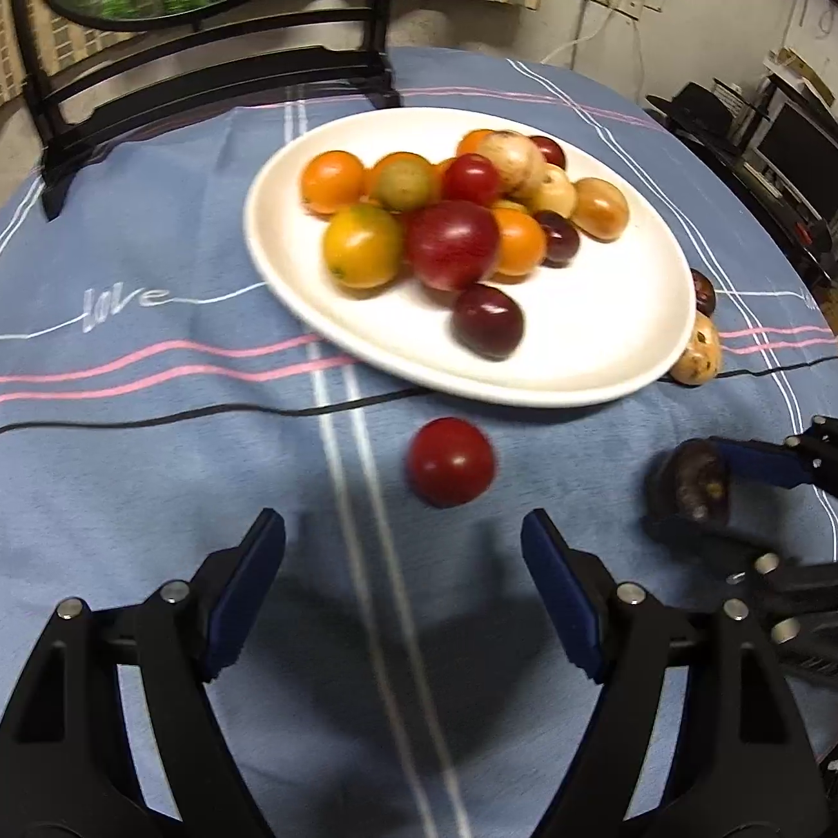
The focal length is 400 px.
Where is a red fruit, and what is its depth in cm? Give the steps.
Pixel: (450, 461)
Opposite edges: (405, 473), (494, 451)
Size in pixels = √((494 − 405)² + (473 − 451)²) = 92 px
Real size ≈ 3.3 cm
Distance from the camera = focal length × real size ÷ size in pixels = 400 × 3.3 ÷ 92 = 14.3 cm
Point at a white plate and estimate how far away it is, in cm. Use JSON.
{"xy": [595, 336], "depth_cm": 18.3}
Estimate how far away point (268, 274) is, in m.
0.147
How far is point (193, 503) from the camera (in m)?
0.139
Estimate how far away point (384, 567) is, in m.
0.138
